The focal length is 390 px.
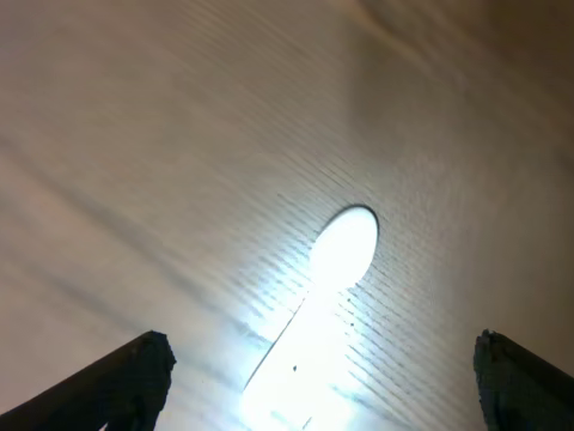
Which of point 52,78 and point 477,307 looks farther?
point 52,78

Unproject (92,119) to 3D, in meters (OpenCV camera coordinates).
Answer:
(-0.123, -0.061, 0.257)

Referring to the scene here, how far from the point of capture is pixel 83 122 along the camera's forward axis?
0.259 m

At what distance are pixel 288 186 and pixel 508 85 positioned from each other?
0.132m

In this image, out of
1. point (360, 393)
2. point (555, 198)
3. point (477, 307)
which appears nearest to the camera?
point (555, 198)

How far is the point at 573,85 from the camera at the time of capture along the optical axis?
18.8cm

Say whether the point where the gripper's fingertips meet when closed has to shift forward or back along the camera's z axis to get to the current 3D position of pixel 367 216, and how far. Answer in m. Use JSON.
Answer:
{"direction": "forward", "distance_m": 0.129}

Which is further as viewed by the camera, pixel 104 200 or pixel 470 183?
pixel 104 200

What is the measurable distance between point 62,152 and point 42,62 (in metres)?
0.057

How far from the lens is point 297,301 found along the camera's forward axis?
247 mm

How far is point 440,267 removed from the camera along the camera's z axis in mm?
222

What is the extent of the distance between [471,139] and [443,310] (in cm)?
10.1

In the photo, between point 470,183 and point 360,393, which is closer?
point 470,183

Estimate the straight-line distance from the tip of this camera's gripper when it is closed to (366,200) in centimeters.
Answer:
14.2

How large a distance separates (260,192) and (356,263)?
2.88 inches

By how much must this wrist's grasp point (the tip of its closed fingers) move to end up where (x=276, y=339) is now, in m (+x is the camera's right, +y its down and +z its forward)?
(-0.013, 0.047, 0.161)

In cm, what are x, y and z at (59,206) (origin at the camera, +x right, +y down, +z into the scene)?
(-15.4, -0.6, 27.6)

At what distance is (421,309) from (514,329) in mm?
55

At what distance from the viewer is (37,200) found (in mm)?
279

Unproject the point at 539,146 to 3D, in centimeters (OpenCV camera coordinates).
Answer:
(13.6, -3.7, 19.7)

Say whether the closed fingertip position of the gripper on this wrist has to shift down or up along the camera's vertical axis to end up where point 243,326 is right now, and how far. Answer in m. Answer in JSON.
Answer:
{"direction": "down", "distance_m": 0.039}

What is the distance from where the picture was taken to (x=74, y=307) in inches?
11.40

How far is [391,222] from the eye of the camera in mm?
224

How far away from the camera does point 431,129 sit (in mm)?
209

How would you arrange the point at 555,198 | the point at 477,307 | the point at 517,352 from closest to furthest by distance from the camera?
the point at 517,352
the point at 555,198
the point at 477,307

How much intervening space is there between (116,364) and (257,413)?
222mm

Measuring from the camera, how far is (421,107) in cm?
20.8
